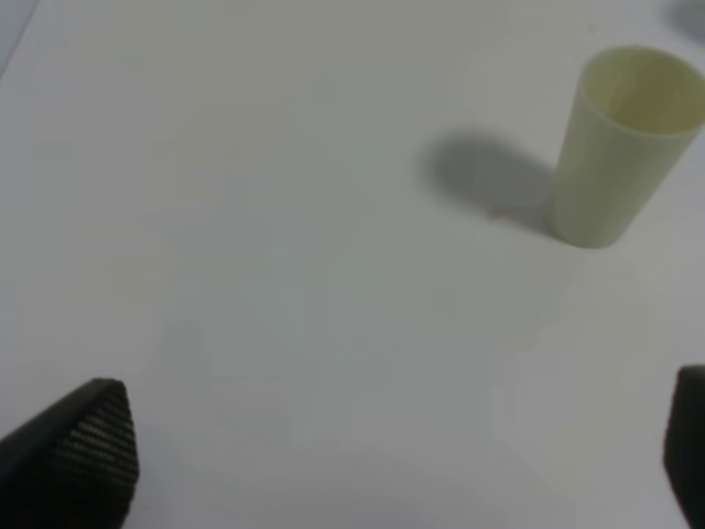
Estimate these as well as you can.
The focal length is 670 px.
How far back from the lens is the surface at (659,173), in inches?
13.8 inches from the camera.
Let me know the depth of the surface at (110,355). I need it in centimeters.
Around 35.8 centimeters.
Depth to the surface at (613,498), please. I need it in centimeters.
Approximately 31.2 centimeters.
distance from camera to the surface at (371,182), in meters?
It's 0.442 meters away.
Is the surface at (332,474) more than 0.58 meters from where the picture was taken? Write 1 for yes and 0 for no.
0
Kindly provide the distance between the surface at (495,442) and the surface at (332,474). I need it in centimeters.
Roughly 8.1 centimeters in a straight line.
